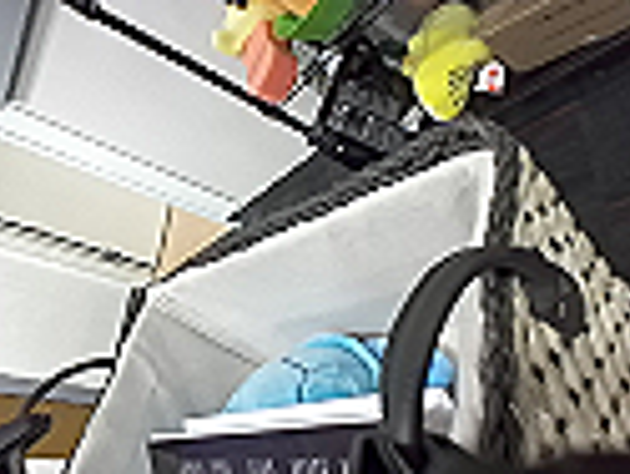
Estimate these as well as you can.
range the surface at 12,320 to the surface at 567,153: 120.5 inches.
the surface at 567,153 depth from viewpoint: 40.6 inches.
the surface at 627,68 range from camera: 38.6 inches.
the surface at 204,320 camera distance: 17.4 inches.
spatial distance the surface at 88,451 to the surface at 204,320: 5.7 inches.
